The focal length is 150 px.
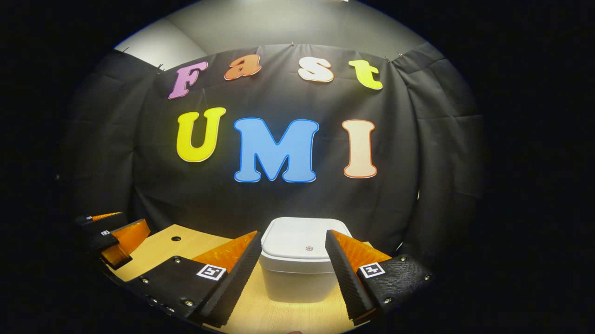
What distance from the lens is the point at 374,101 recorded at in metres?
0.599

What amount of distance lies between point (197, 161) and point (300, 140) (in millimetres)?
484

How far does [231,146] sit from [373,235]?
2.799ft

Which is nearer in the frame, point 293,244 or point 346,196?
point 293,244

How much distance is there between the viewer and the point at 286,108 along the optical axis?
0.592 m

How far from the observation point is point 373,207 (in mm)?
625

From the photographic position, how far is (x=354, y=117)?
1.976ft

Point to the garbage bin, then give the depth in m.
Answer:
(300, 273), 0.211 m

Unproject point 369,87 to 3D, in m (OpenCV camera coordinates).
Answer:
(0.400, -0.505, 0.593)

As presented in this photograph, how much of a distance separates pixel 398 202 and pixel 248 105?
0.899 m

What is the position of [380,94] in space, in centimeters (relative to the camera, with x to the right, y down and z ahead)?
(45.9, -46.4, 59.7)

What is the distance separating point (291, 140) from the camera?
596mm

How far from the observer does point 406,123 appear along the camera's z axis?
58.6cm

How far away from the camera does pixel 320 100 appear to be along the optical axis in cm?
59.5

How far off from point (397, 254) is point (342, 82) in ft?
3.828

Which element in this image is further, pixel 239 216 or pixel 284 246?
pixel 239 216

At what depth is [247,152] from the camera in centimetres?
58.8
